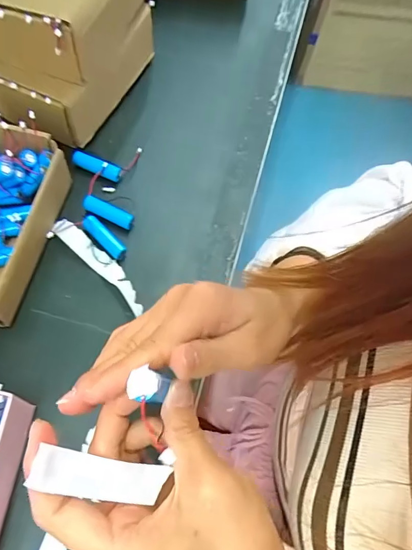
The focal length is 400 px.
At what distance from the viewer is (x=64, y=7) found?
0.470 m

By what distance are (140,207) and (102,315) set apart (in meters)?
0.113

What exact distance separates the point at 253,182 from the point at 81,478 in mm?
349

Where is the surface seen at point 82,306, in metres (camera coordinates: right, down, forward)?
(-0.111, 0.029, 0.352)

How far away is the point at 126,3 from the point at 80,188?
0.699 feet

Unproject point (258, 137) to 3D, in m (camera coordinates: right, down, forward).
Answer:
(0.054, -0.148, 0.468)

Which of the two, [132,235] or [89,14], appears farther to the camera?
[89,14]

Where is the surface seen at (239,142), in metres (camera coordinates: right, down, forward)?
(0.034, -0.141, 0.460)

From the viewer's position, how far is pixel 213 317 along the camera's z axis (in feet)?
0.674

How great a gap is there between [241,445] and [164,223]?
235mm

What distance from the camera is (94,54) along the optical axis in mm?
529

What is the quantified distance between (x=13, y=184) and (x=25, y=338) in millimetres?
139

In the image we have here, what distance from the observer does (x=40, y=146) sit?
0.360m

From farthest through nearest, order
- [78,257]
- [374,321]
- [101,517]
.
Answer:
[78,257]
[374,321]
[101,517]

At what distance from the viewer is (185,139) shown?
52.5cm

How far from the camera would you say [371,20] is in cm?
153.0

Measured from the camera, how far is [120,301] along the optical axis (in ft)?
1.163

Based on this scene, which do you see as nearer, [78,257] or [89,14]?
[78,257]

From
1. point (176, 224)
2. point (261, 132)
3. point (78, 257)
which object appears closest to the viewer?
point (78, 257)

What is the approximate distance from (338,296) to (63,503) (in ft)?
0.524

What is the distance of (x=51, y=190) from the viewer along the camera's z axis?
36.1 cm

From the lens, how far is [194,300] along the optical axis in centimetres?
20.1

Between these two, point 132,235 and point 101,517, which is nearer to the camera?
point 101,517
